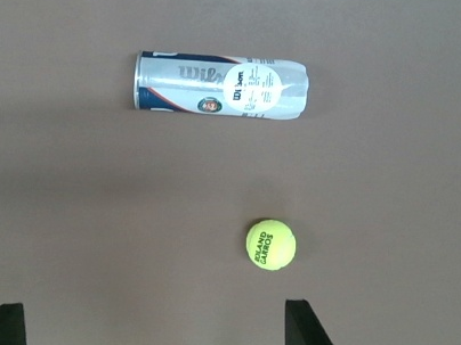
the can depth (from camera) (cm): 53
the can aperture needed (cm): 7
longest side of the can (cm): 21
